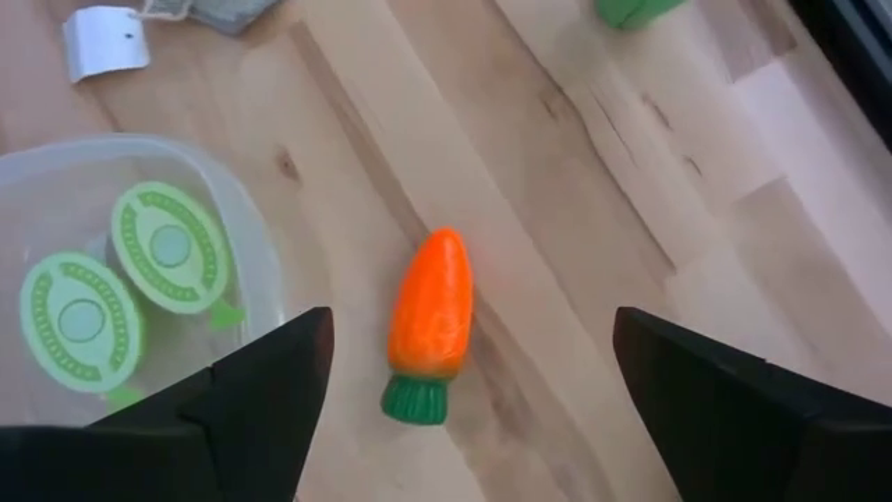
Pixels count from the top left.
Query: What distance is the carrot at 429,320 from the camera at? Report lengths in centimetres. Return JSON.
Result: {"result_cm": 22.1}
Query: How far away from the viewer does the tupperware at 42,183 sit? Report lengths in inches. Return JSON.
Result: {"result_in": 8.4}
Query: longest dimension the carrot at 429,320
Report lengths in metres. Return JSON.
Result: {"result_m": 0.098}
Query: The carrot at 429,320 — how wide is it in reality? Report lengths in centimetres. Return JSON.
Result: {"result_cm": 4.0}
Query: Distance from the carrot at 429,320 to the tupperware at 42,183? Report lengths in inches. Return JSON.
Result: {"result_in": 7.6}
